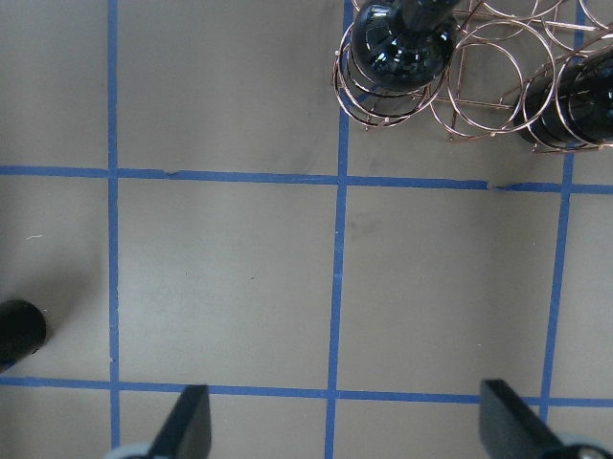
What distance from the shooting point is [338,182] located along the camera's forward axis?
47.0 centimetres

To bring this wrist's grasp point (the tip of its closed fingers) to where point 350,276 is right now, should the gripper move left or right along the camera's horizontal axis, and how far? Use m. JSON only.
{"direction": "right", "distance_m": 0.031}

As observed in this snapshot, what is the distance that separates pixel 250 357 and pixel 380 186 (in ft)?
0.78

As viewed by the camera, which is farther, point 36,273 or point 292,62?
point 36,273

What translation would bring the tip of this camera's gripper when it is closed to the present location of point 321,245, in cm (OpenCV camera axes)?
(-0.1, -4.0, 31.8)

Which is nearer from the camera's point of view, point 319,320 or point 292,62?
point 292,62

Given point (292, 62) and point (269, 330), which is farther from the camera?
point (269, 330)

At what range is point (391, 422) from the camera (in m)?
0.50

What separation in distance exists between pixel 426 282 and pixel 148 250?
0.30 meters

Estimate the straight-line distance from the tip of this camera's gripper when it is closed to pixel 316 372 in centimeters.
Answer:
35.0

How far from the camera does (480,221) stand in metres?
0.47

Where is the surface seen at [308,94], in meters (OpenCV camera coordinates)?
(-0.003, -0.138, 0.460)

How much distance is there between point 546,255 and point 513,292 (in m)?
0.05

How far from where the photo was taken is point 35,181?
18.63 inches

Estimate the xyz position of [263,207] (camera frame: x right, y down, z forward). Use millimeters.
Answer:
(-52, -21, 474)

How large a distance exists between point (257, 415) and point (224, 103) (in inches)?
13.64

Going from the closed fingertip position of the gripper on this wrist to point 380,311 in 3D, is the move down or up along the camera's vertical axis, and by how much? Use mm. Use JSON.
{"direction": "down", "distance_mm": 33}

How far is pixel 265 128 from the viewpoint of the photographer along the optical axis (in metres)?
0.46

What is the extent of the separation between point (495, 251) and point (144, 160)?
1.274 ft

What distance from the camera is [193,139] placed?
0.47 meters

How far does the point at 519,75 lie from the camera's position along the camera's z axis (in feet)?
1.36

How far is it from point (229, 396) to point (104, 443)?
15.7cm

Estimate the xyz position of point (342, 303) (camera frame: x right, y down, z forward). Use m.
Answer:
(0.033, 0.085, 0.485)

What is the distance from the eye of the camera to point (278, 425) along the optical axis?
0.50 m

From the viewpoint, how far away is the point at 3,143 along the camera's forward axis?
46.9 cm
